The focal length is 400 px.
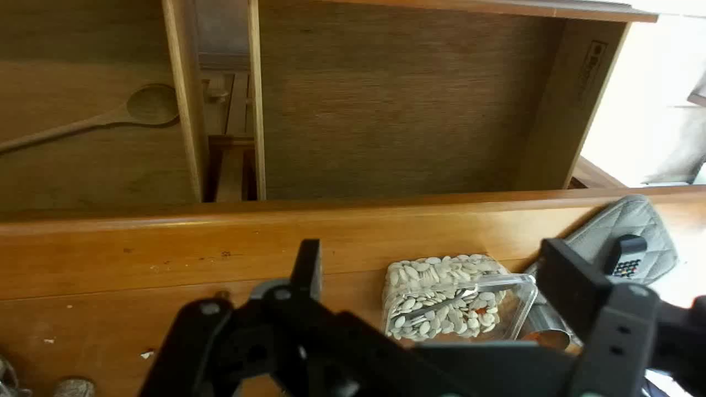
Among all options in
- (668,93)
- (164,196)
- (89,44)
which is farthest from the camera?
(668,93)

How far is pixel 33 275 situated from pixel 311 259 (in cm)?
41.0

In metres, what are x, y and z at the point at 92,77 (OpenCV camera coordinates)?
(-0.358, -0.168, 0.553)

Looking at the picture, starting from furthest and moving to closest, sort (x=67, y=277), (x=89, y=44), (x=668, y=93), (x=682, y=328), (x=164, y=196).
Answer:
(x=668, y=93) > (x=164, y=196) > (x=89, y=44) > (x=67, y=277) > (x=682, y=328)

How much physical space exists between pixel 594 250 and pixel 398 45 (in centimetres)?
38.9

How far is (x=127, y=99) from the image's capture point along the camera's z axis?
57.5 cm

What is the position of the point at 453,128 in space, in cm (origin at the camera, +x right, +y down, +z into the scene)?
(16.9, -12.3, 69.1)

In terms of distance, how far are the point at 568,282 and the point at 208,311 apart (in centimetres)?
11.5

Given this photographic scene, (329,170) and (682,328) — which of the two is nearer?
(682,328)

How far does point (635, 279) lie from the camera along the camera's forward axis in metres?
0.55

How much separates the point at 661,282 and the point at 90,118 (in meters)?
0.86

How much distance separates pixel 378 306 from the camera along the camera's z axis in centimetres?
52.9

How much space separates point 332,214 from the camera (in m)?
0.44

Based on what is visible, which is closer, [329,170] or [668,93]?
[329,170]

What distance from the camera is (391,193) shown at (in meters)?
0.74

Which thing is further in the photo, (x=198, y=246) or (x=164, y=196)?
(x=164, y=196)

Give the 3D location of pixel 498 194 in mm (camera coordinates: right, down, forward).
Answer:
(176, -7, 495)

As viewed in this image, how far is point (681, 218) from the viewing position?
53.6 cm

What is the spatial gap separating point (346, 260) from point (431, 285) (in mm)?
102

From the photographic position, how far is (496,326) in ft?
1.74

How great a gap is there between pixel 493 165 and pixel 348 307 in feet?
1.32

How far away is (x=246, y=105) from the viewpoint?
2.844ft

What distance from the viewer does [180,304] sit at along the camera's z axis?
464 millimetres
